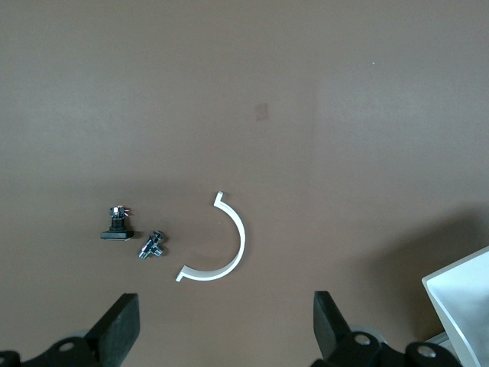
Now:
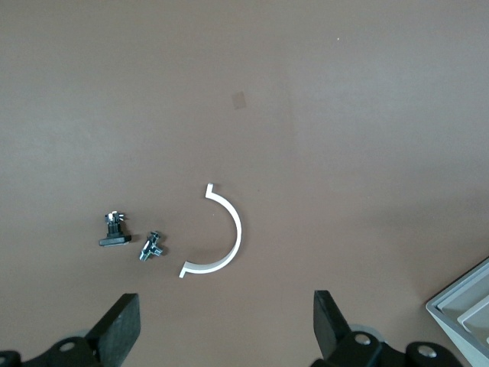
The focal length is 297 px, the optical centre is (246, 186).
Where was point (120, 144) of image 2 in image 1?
[135, 139]
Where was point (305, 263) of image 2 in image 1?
[304, 285]
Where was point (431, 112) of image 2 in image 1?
[457, 151]
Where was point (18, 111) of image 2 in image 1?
[38, 91]
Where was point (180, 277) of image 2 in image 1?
[177, 280]
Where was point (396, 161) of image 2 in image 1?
[413, 197]
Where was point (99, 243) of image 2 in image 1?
[101, 235]
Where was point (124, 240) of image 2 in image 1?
[125, 236]
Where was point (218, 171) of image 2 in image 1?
[230, 180]
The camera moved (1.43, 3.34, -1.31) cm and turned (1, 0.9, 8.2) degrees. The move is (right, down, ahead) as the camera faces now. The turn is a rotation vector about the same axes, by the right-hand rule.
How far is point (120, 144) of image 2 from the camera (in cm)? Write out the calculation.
In image 1: (135, 139)
Lens distortion: small
Without the rotation = (135, 139) rotated by (-1, -0.9, -8.2) degrees = (125, 161)
Disparity in y = 161 - 144 = 17 px
Pixels from centre = 161 - 186 = -25 px
Depth = (focal length · move down - pixels from centre · move ahead) / disparity = (297 · 3.34 - (-25) · (-1.31)) / 17 = (991.98 - 32.75) / 17 = 959.23 / 17 = 56.4 cm
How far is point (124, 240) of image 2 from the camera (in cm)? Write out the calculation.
In image 1: (125, 236)
Lens distortion: small
Without the rotation = (125, 236) rotated by (-1, -0.9, -8.2) degrees = (128, 259)
Disparity in y = 259 - 240 = 19 px
Pixels from centre = 259 - 186 = 73 px
Depth = (focal length · move down - pixels from centre · move ahead) / disparity = (297 · 3.34 - 73 · (-1.31)) / 19 = (991.98 - (-95.63)) / 19 = 1087.61 / 19 = 57.2 cm
